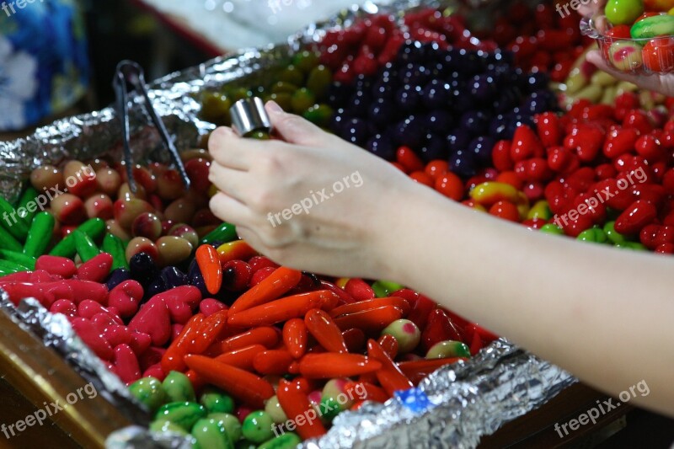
Camera-to-yellow candy at (494, 193) range?
A) 86.5 centimeters B) 186.9 centimeters
Answer: A
What's the 3D distance the green chili-shaped candy at (69, 239) to the yellow candy at (494, 193)?
A) 31.5 centimeters B) 61.5 centimeters
Answer: A
What's the depth of point (120, 216) in this frame?
A) 21.5 centimeters B) 42.8 centimeters C) 169.5 centimeters D) 85.2 centimeters
Answer: D
